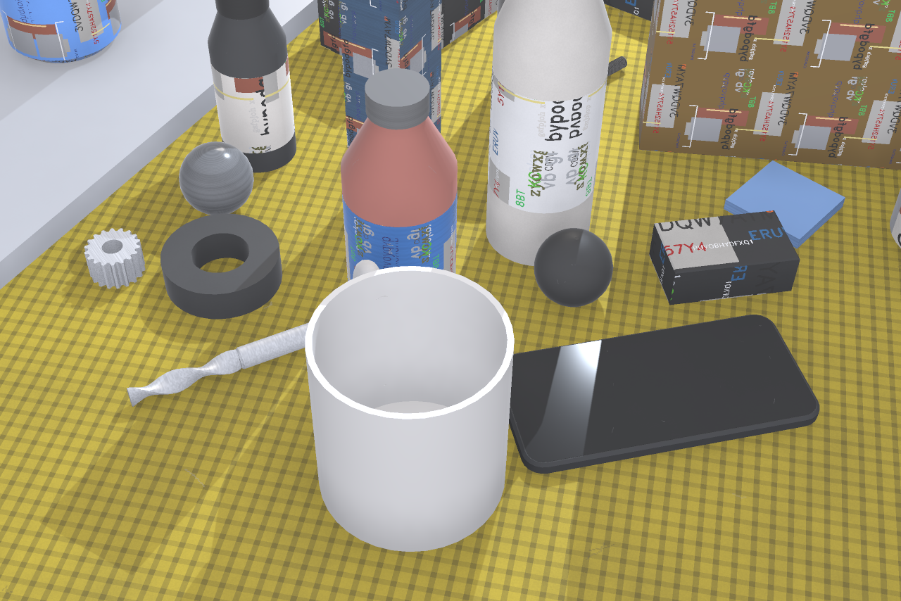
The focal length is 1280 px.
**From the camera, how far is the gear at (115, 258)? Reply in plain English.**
Maybe 703 mm.

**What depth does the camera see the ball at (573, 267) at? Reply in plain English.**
It's roughly 675 mm from the lens.

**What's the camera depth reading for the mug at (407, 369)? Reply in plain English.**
It's about 633 mm away.

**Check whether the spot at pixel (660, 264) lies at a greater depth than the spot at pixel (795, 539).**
yes

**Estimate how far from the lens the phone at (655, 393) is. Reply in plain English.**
Roughly 651 mm from the viewpoint.

